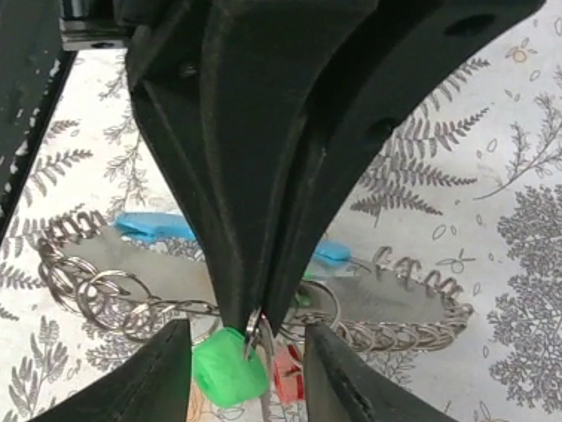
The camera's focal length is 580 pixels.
what is distance of the point at 467,89 to the camera
Use mm.
=> 342 mm
Tell me the distance between the camera and the point at 20,239. Use mm.
=> 300 mm
Compute the depth of the point at 26,18 in camera coordinates. Use mm.
=> 334 mm
Depth check: is the point at 417,373 in front of the point at 372,28 from the camera's point of view? True or false?
=> False
how far away is the point at 54,225 from the camera in this shot
Use mm.
=> 300 mm
Depth estimate for the point at 272,76, please. Use mm.
=> 97 mm
How much distance lies between the point at 54,225 and the point at 417,373, point to point? Use mm.
=> 203 mm
Tell me how far it is between the point at 272,76 and the point at 467,89. Use mm.
=> 272 mm
